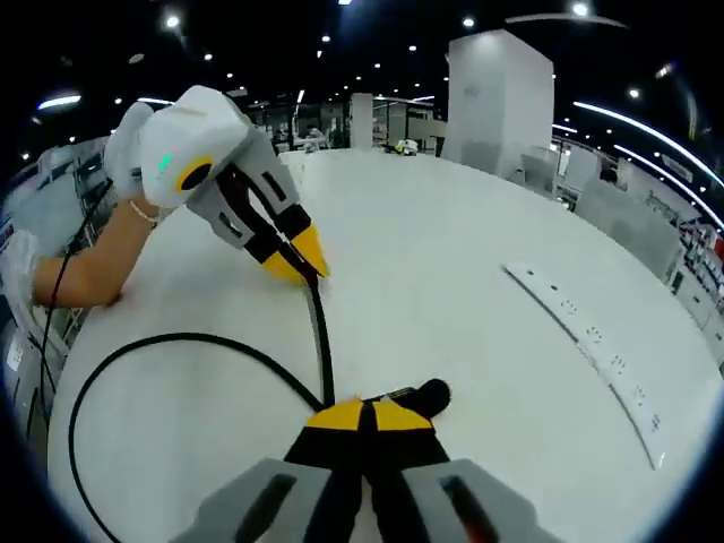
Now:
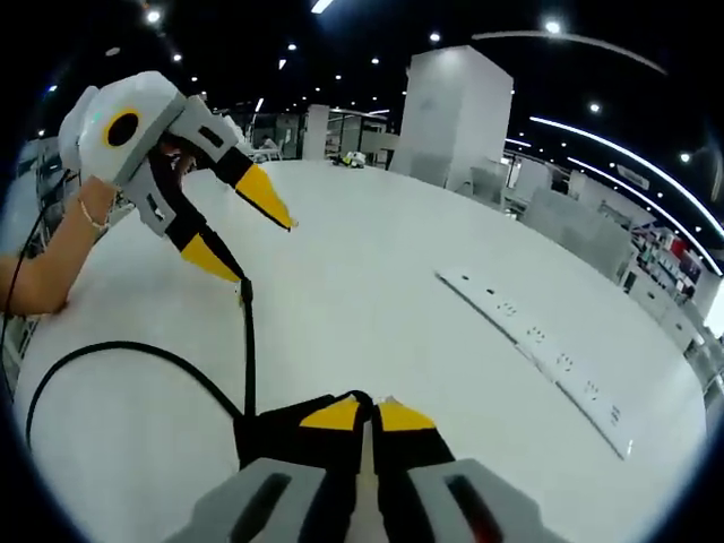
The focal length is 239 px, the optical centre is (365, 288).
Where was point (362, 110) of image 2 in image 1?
[406, 97]
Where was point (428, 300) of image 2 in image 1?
[495, 295]
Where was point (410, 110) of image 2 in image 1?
[454, 96]
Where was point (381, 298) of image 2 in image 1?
[452, 291]
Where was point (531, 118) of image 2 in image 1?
[574, 103]
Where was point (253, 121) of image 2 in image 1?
[297, 112]
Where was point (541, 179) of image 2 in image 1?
[590, 167]
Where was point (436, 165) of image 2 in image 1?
[486, 152]
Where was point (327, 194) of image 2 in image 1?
[384, 183]
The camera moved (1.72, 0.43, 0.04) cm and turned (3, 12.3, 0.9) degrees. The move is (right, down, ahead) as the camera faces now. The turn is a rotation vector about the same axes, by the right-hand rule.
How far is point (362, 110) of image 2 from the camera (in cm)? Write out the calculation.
Same point in image 1: (406, 97)
Lens distortion: too large to triangulate
Depth by eye ≈ 508.5 cm
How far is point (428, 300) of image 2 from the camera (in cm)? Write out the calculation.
Same point in image 1: (495, 295)
Lens distortion: too large to triangulate
Depth by eye ≈ 21.5 cm
